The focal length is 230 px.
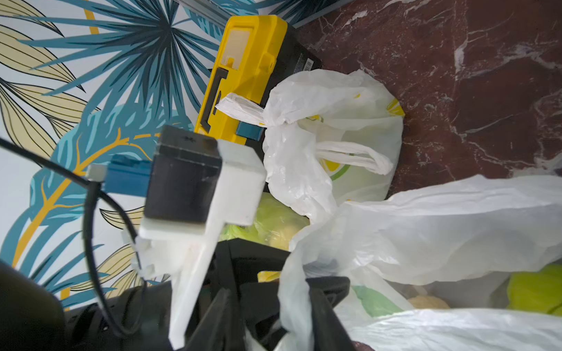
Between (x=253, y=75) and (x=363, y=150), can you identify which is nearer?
(x=363, y=150)

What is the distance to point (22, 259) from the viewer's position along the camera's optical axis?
1.444 ft

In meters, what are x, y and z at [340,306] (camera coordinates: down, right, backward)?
(0.083, 0.040, -0.164)

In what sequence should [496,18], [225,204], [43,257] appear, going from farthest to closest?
[43,257] > [496,18] > [225,204]

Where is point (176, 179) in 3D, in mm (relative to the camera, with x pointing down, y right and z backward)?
(1, -39, -85)

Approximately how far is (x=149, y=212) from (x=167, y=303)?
6.9 cm

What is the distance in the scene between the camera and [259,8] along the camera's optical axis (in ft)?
1.963

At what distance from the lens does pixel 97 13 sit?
468mm

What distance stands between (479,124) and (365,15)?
0.284 m

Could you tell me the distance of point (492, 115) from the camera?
12.06 inches

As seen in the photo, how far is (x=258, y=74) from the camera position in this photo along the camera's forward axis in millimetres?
424

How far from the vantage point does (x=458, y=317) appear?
14.4 cm

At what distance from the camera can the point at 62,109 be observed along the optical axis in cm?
44.9

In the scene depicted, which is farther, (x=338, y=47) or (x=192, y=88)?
(x=192, y=88)

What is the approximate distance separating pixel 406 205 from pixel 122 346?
0.188 meters

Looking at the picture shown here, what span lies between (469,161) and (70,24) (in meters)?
0.738

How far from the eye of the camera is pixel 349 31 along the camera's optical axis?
47.7 cm
